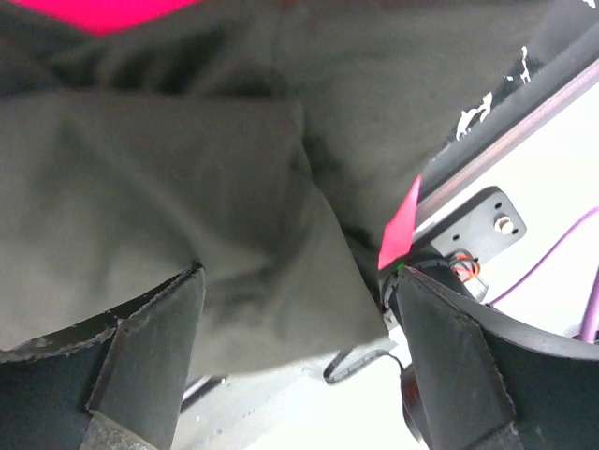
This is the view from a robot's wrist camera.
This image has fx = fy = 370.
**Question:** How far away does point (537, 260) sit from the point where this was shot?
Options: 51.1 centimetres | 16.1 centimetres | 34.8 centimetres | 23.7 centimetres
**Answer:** 34.8 centimetres

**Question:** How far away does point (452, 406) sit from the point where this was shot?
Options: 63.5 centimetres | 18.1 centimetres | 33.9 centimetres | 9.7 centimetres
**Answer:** 9.7 centimetres

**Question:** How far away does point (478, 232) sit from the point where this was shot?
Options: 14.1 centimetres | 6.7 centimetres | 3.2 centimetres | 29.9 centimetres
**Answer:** 29.9 centimetres

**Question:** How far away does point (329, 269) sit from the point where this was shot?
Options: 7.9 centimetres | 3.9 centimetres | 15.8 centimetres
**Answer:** 15.8 centimetres

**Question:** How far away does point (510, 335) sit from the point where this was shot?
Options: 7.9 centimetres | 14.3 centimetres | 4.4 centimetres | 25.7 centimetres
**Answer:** 7.9 centimetres

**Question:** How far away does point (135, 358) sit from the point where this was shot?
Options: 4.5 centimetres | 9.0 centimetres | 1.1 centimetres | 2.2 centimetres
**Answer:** 9.0 centimetres

